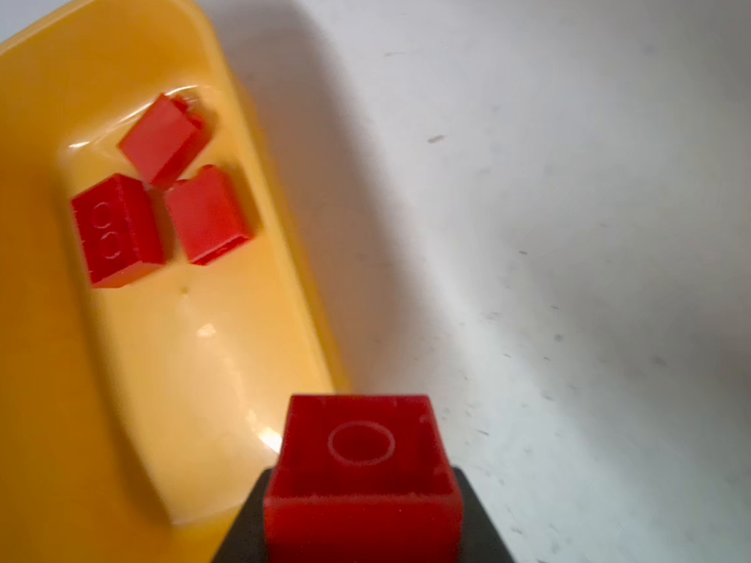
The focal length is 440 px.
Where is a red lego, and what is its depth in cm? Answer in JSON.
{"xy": [361, 502], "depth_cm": 7.2}
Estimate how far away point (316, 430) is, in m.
0.09
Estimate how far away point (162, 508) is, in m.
0.23
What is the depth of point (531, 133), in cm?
21.6
